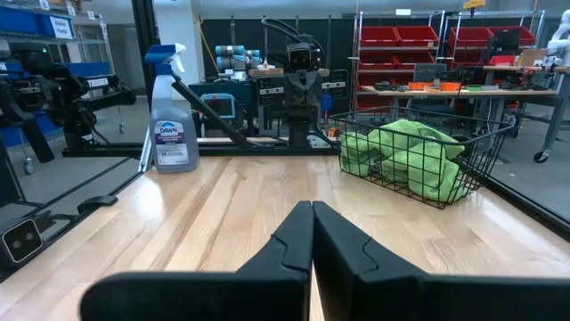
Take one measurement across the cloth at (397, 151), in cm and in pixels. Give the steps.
True span: about 22.7 cm
Edges: (343, 133), (461, 173)
Span in pixels = sqrt((461 - 343)^2 + (173 - 133)^2) = 125 px
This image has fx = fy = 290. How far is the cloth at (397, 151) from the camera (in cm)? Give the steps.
Depth = focal length * true span / span in pixels = 290 * 22.7 / 125 = 52.7 cm
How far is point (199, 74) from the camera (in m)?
3.64
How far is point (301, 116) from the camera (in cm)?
72.8
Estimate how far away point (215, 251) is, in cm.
38.5
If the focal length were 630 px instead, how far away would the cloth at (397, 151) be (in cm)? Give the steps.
Depth = focal length * true span / span in pixels = 630 * 22.7 / 125 = 114.4 cm
